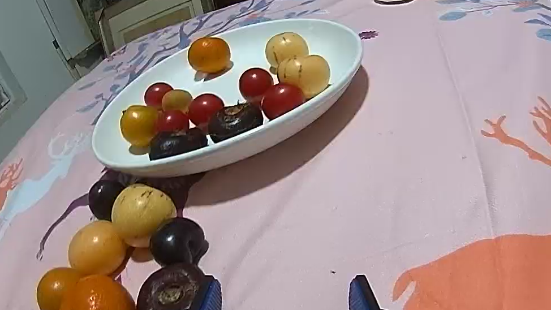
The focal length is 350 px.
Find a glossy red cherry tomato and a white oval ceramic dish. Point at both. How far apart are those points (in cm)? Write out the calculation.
Glossy red cherry tomato: at (200, 111), depth ≈ 26.7 cm
White oval ceramic dish: at (329, 39), depth ≈ 31.7 cm
Difference across the image ≈ 14.1 cm
Depth difference = 31.7 − 26.7 = 5.0 cm
Total distance = √(difference across the image² + depth difference²) = √(14.1² + 5.0²) = 15.0 cm
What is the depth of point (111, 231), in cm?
20.4
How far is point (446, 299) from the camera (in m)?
0.13
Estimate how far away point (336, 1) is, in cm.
47.5
